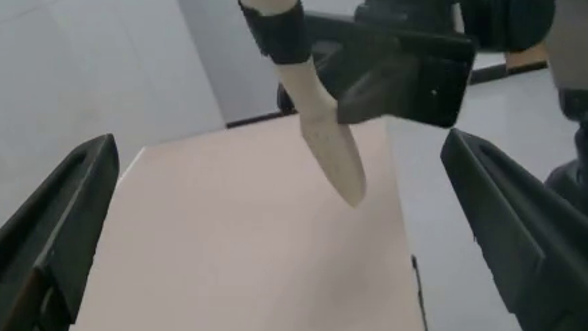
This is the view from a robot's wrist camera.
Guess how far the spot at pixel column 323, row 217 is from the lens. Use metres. 0.738
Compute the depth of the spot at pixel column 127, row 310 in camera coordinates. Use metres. 0.650
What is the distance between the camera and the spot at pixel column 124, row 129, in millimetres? 1078
